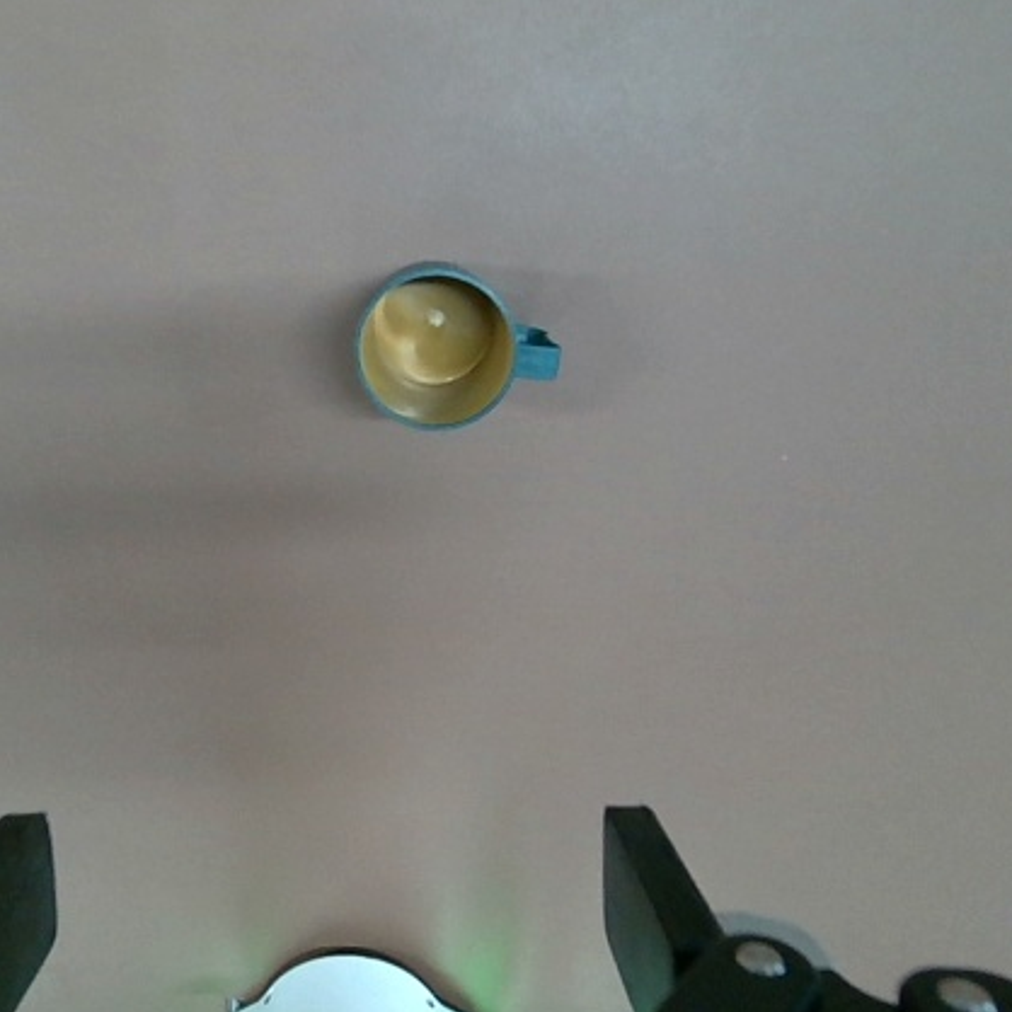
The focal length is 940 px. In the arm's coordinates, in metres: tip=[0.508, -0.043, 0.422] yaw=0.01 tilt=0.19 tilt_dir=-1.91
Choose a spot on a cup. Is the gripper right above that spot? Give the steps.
Cup: at (441, 347)
Where the gripper would land: (411, 378)
Gap right in the picture: about 0.017 m
Gap up in the picture: about 0.019 m
Picture right, in the arm's axes = (cos(yaw), sin(yaw)) = (cos(0.01), sin(0.01)) = (1.000, 0.010)
Picture up, in the arm's axes = (-sin(yaw), cos(yaw)) = (-0.010, 1.000)
Move = gap right * picture right + gap up * picture up = 0.017 * (1.000, 0.010) + 0.019 * (-0.010, 1.000) = (0.017, 0.019) m
Target = tip + move = (0.508, -0.043) + (0.017, 0.019) = (0.525, -0.024) m
Distance to move = sqrt(0.017^2 + 0.019^2) = 0.025 m
Lined up (within 0.02 m)? 0.025 >= 0.02, so no
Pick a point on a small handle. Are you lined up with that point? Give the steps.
Small handle: at (538, 359)
Where the gripper would land: (411, 378)
Gap right in the picture: about 0.071 m
Gap up in the picture: about 0.020 m
Picture right, in the arm's axes = (cos(yaw), sin(yaw)) = (cos(0.01), sin(0.01)) = (1.000, 0.010)
Picture up, in the arm's axes = (-sin(yaw), cos(yaw)) = (-0.010, 1.000)
Move = gap right * picture right + gap up * picture up = 0.071 * (1.000, 0.010) + 0.020 * (-0.010, 1.000) = (0.071, 0.021) m
Target = tip + move = (0.508, -0.043) + (0.071, 0.021) = (0.579, -0.022) m
Distance to move = sqrt(0.071^2 + 0.021^2) = 0.074 m
Lined up (within 0.02 m)? 0.074 >= 0.02, so no
